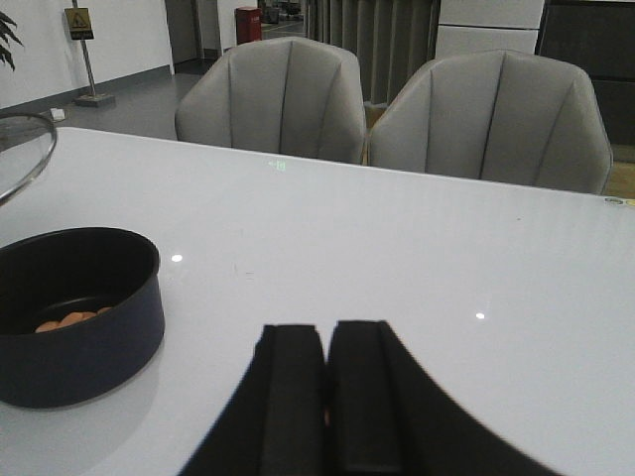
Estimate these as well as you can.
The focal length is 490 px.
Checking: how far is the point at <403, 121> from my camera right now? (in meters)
1.065 meters

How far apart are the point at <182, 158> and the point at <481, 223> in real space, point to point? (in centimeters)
56.2 centimeters

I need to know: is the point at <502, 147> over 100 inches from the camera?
nope

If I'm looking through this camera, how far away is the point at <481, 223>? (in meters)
0.699 meters

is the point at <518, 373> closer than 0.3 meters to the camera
nope

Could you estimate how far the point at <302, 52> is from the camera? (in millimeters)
1189 millimeters

